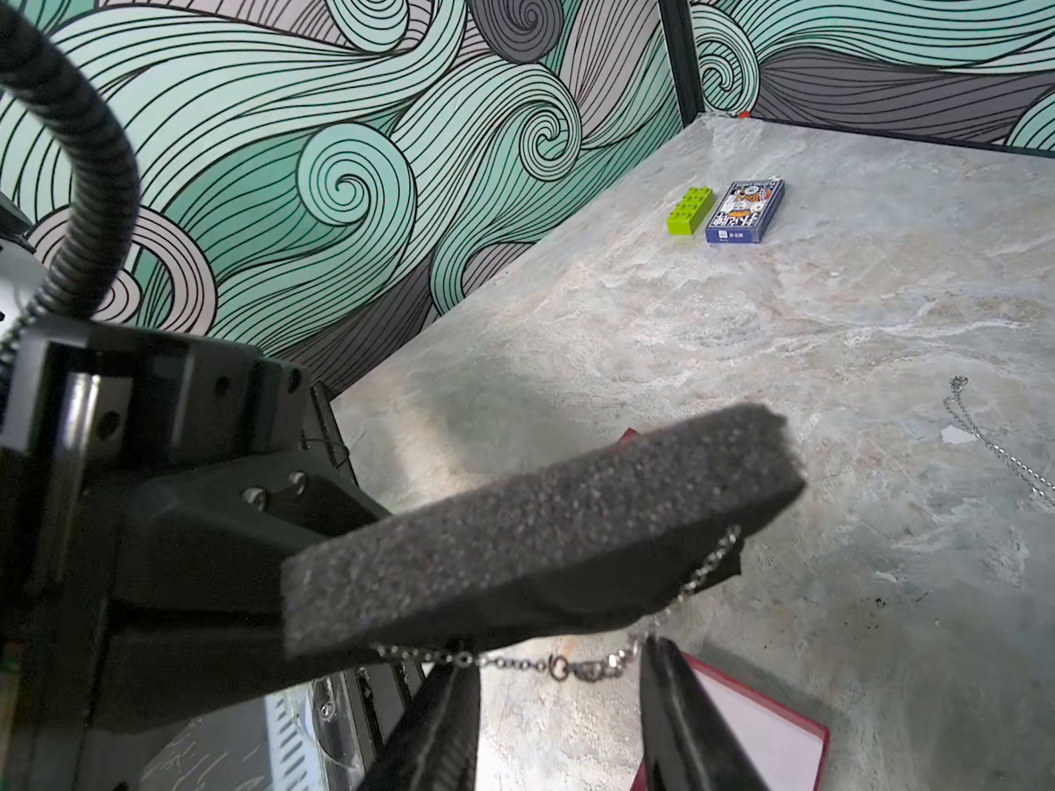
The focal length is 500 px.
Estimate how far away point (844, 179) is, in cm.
57.1
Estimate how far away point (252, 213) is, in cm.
59.8
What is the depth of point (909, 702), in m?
0.270
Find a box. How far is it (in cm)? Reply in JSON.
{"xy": [745, 211], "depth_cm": 57.5}
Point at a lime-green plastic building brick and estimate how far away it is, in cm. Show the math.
Pixel: (685, 217)
Edges: (674, 234), (708, 188)
Span in pixels = sqrt((708 - 674)**2 + (234 - 188)**2) = 57 px
Actual span ~ 7.4 cm
Depth = focal length * actual span / span in pixels = 500 * 7.4 / 57 = 64.9 cm
